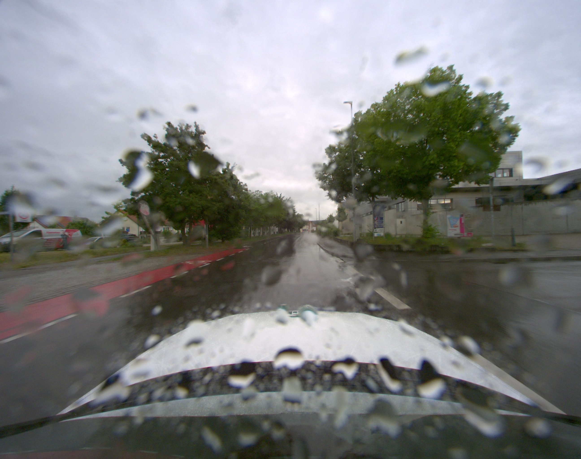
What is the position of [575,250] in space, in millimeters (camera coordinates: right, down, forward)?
(10220, 811, 7914)

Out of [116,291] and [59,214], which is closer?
[116,291]

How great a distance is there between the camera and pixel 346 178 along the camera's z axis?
16742 millimetres

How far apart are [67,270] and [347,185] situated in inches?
635

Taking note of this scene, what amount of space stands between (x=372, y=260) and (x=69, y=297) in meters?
10.1

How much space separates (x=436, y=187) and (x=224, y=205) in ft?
49.5

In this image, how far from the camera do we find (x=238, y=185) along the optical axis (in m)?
22.0

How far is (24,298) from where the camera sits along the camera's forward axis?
494 cm

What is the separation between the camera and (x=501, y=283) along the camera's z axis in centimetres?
520

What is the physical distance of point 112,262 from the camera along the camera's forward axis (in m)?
11.0

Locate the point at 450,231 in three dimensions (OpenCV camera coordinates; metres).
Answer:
(7.08, 0.16, 9.84)

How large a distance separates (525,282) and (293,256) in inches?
351

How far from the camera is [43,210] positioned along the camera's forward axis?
1115 centimetres

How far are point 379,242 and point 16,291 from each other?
14502mm

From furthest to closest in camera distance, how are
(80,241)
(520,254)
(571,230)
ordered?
(80,241)
(571,230)
(520,254)

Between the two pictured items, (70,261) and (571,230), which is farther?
(571,230)

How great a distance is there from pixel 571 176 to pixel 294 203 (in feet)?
173

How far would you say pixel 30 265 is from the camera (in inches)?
414

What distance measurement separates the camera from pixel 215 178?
51.7ft

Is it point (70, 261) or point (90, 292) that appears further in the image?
point (70, 261)

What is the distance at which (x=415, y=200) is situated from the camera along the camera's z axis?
46.7 feet

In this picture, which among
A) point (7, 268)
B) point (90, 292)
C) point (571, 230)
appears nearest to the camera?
point (90, 292)

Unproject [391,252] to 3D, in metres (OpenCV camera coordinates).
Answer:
(5.17, 1.25, 11.55)
